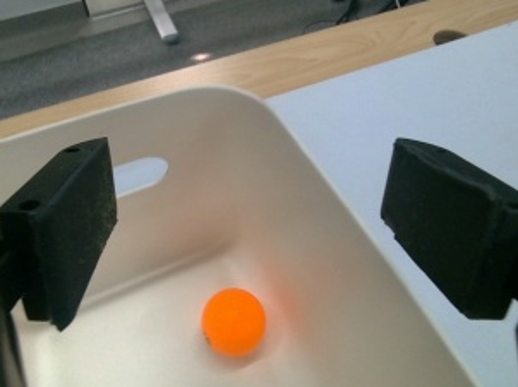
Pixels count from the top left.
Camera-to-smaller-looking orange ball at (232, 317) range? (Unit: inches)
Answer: 9.1
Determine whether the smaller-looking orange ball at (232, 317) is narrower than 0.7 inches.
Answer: No.
